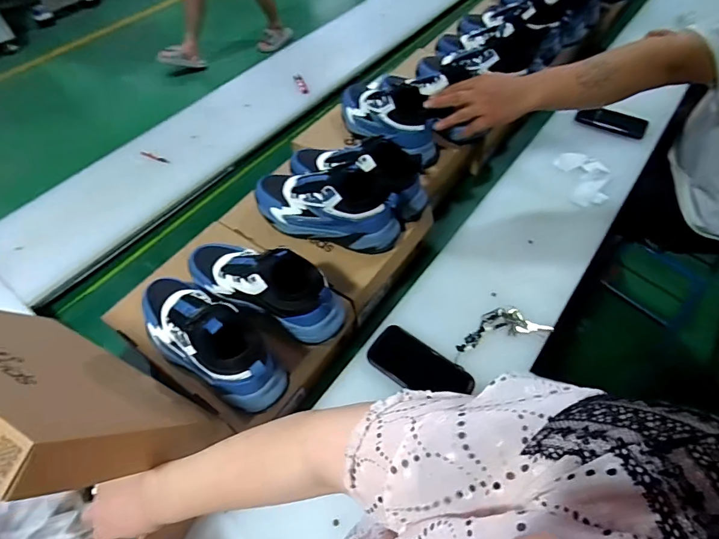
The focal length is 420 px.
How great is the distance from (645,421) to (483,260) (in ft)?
2.213

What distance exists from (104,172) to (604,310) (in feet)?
5.265

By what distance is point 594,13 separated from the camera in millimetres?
1089

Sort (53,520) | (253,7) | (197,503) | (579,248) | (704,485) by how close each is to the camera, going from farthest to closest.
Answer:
(253,7) > (579,248) > (53,520) > (197,503) > (704,485)

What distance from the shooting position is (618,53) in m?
0.686

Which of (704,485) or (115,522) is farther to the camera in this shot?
(115,522)

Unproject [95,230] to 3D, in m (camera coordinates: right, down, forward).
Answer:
(-0.552, -0.082, 0.885)

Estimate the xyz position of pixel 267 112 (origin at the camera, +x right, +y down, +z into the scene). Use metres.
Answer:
(-0.235, -0.399, 1.077)

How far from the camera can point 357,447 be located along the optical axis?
282 mm

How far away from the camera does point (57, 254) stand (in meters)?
0.843

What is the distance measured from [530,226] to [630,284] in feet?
4.051

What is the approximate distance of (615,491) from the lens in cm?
14.7

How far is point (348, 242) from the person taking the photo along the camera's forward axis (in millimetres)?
724

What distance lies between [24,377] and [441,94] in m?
0.721

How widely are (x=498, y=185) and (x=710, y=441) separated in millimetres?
868

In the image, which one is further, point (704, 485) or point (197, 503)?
point (197, 503)

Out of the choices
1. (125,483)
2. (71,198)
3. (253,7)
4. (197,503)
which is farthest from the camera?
(253,7)

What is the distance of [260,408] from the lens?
1.829 ft

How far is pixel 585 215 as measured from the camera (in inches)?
33.86

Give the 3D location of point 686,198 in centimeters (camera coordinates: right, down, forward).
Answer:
(83.3, -18.2, 108.0)

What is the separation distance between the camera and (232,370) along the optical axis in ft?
1.644

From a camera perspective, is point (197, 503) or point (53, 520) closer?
point (197, 503)

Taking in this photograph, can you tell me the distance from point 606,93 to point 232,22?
2381mm
